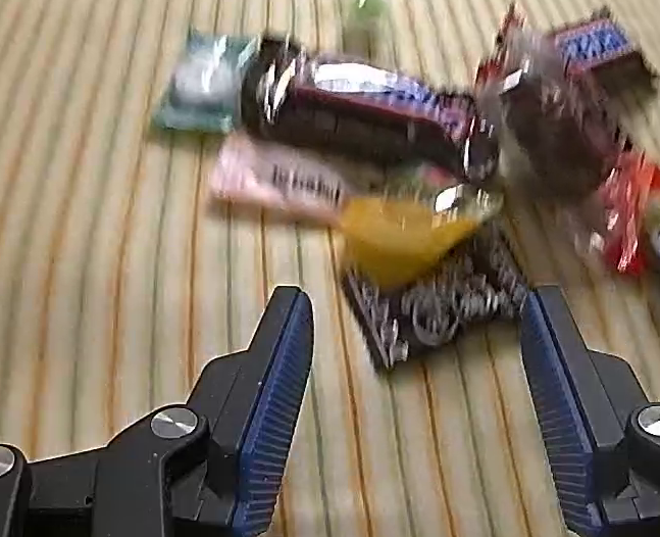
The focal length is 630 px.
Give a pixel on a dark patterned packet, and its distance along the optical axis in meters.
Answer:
[441, 311], 0.160 meters

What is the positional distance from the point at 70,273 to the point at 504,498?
121mm

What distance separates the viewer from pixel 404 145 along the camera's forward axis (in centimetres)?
18.1

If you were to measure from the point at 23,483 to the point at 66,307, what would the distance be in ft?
0.267

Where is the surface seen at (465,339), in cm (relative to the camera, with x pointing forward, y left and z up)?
(16.4, -3.5, -1.9)

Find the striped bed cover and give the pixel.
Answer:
(124, 260)

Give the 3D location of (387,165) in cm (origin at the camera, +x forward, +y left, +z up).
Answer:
(18.6, -1.7, 3.1)

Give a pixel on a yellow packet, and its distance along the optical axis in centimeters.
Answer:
[400, 240], 15.7 centimeters

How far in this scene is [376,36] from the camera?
0.723ft

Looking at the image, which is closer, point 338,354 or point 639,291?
point 338,354

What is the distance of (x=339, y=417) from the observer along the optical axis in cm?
14.9

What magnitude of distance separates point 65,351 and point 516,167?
0.487 ft

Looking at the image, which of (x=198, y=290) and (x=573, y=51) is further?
(x=573, y=51)

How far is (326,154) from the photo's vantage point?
18.5 cm

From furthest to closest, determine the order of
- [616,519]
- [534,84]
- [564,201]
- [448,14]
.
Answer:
[448,14], [564,201], [534,84], [616,519]

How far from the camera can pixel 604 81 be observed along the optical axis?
0.215 m

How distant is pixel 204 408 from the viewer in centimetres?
9.1

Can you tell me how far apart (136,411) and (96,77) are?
4.33 inches

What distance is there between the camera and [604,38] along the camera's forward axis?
21.7cm

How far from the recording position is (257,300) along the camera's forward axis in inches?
6.34
